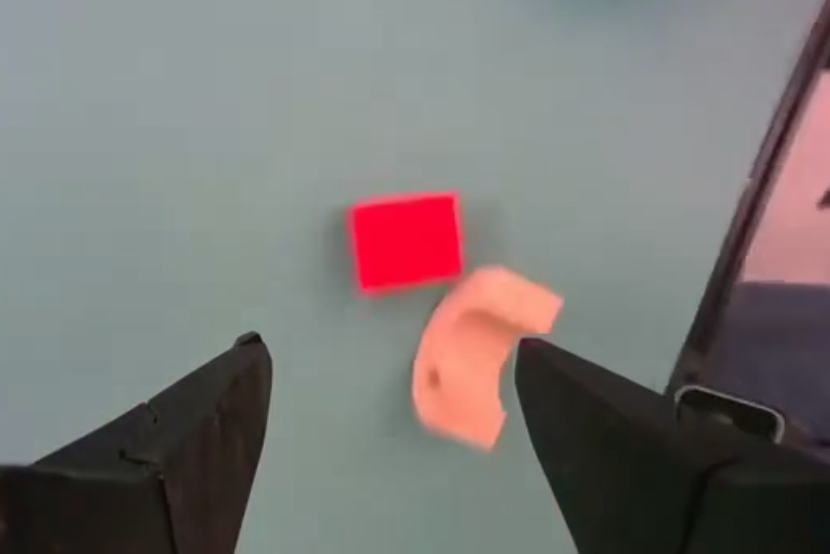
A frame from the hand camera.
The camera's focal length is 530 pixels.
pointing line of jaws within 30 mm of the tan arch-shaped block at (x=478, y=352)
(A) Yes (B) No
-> (B) No
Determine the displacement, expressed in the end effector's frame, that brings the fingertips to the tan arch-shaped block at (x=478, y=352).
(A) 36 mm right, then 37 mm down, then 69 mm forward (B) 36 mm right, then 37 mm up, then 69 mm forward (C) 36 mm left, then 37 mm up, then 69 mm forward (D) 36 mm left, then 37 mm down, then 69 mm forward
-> (A) 36 mm right, then 37 mm down, then 69 mm forward
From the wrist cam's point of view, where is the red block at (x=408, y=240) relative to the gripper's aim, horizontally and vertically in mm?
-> 9 mm right, then 4 mm up
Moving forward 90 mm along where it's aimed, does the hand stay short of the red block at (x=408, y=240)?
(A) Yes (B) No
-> (B) No
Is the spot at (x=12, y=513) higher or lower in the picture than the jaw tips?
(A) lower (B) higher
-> (A) lower
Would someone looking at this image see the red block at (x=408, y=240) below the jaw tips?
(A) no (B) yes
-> (A) no
